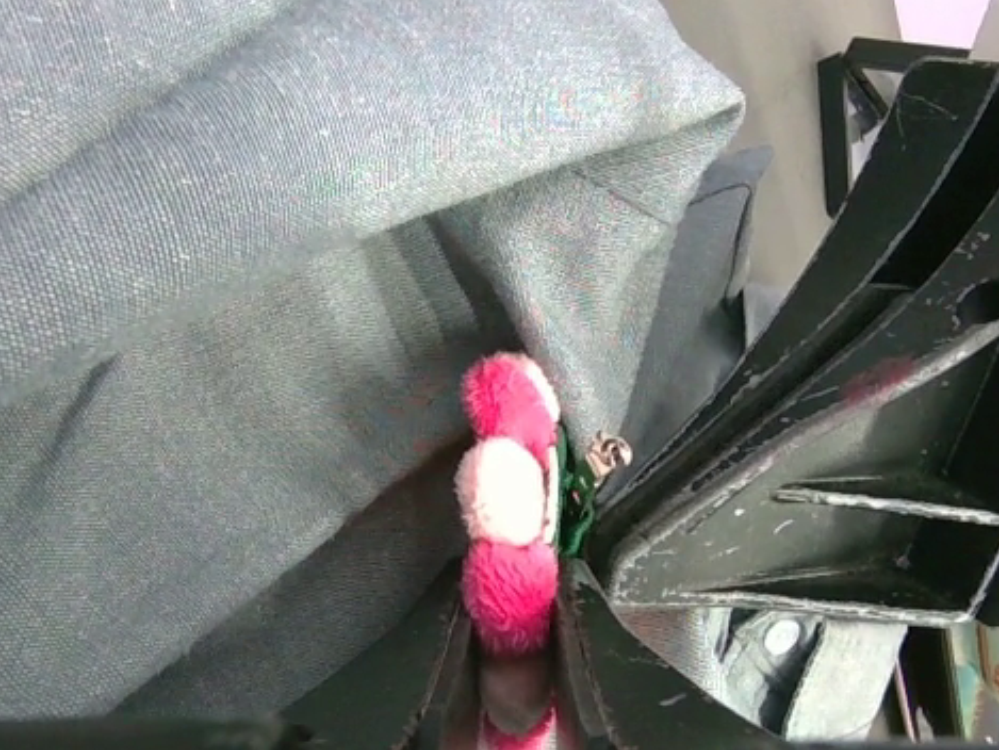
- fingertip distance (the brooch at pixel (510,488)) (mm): 36
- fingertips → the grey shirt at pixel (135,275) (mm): 90
